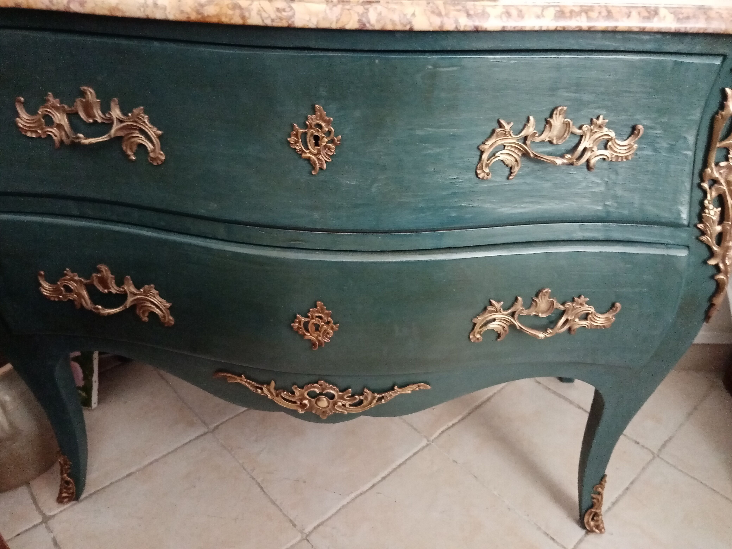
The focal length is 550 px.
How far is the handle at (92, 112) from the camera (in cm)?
64.7
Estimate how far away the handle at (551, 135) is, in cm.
63.1
